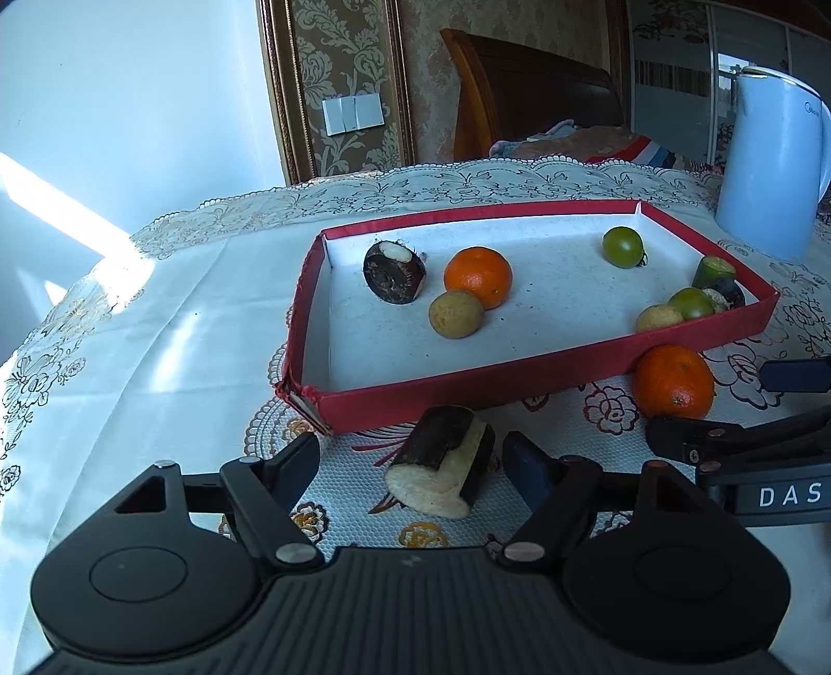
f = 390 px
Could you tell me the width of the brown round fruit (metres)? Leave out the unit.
0.031
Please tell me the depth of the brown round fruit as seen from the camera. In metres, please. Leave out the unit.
0.213
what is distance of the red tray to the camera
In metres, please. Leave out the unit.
0.164
